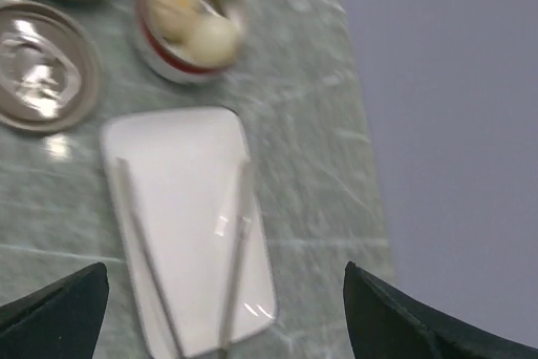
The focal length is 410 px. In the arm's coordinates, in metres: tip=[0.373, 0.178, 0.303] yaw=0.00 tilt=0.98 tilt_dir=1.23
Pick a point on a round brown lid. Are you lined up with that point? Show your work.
Round brown lid: at (30, 60)
Where the gripper would land if lowered vertically: (101, 248)
Error right in the picture ~ -0.068 m
Error up in the picture ~ 0.176 m
Picture right, in the arm's axes = (cos(yaw), sin(yaw)) = (cos(0.00), sin(0.00)) = (1.000, 0.000)
Picture up, in the arm's axes = (-sin(yaw), cos(yaw)) = (0.000, 1.000)
Move = error right * picture right + error up * picture up = -0.068 * (1.000, 0.000) + 0.176 * (0.000, 1.000) = (-0.068, 0.176) m
Target = tip + move = (0.373, 0.178) + (-0.068, 0.176) = (0.305, 0.354) m
Distance to move = sqrt((-0.068)**2 + 0.176**2) = 0.189 m
Lined up (within 0.02 m)? 0.189 >= 0.02, so no
